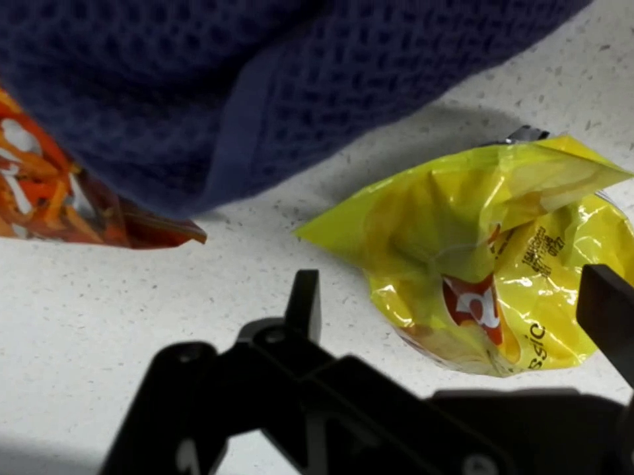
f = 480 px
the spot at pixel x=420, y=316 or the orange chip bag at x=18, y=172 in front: orange chip bag at x=18, y=172
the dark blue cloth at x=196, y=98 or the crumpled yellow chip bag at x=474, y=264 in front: dark blue cloth
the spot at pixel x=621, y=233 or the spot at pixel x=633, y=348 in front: spot at pixel x=633, y=348
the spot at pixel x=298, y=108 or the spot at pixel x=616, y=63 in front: spot at pixel x=298, y=108
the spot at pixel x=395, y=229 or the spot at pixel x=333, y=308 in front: spot at pixel x=395, y=229
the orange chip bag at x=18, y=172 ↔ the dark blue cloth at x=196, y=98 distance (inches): 3.6
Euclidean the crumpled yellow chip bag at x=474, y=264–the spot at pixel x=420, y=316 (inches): 1.7
